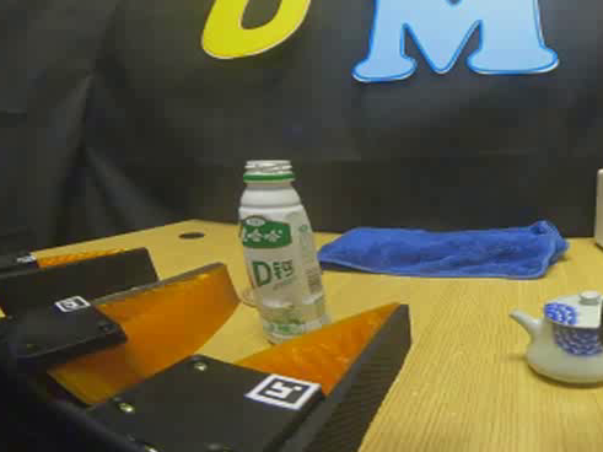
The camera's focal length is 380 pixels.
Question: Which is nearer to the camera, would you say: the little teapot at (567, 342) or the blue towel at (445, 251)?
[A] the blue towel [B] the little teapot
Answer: B

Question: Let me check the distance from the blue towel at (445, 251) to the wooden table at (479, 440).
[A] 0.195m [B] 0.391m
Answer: B

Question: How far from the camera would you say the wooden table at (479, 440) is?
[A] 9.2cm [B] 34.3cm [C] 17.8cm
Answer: C

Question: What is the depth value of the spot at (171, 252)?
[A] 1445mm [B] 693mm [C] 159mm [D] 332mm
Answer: B

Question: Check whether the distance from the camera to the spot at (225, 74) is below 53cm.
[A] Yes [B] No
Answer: B

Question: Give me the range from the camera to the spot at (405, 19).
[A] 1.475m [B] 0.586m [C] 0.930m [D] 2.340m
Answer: B

